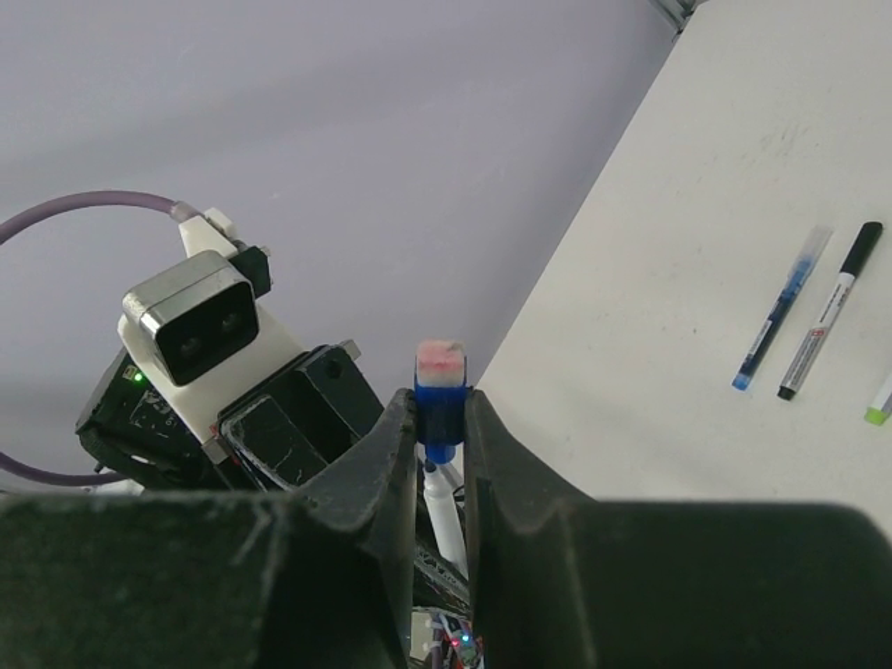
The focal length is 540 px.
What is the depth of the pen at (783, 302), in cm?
42.7
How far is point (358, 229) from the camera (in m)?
0.731
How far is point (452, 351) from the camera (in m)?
0.137
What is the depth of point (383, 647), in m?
0.074
